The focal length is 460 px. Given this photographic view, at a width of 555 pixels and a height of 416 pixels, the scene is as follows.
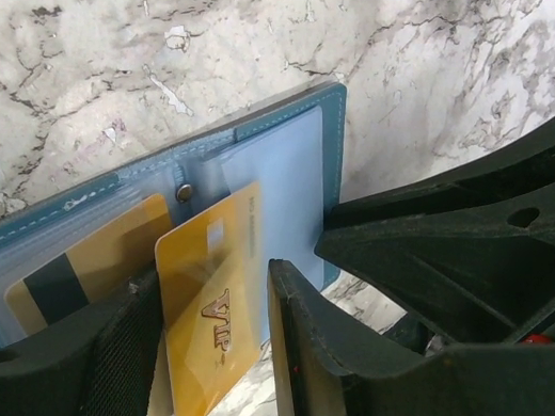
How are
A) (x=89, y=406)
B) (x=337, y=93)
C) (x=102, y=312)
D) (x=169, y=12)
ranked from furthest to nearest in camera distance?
(x=337, y=93) > (x=169, y=12) > (x=102, y=312) > (x=89, y=406)

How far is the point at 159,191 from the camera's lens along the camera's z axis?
0.142 m

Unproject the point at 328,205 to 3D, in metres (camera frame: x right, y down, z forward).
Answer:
(0.022, -0.001, 0.207)

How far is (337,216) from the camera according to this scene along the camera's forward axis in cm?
20.9

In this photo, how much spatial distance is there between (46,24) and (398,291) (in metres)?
0.160

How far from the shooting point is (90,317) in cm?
9.1

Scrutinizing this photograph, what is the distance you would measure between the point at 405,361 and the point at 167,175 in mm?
95

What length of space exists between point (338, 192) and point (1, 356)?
16.1cm

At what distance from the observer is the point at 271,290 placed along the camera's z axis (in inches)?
5.39

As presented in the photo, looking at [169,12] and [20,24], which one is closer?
[20,24]

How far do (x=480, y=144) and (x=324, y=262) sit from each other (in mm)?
166

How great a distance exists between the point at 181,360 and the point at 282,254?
0.197 feet

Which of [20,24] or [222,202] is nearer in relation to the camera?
[20,24]

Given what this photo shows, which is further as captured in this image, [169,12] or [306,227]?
[306,227]

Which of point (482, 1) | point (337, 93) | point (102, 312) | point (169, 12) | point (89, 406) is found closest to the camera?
point (89, 406)

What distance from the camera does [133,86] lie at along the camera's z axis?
13.2 centimetres

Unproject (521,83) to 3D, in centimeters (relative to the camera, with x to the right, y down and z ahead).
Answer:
(17.0, -8.7, 33.8)

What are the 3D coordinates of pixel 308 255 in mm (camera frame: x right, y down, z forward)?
(14, 21, 207)

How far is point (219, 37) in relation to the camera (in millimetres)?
148

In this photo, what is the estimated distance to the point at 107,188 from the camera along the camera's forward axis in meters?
0.130

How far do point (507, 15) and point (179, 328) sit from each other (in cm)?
26.6

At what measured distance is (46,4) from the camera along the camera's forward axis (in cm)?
10.9

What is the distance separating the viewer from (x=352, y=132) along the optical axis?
0.708 feet
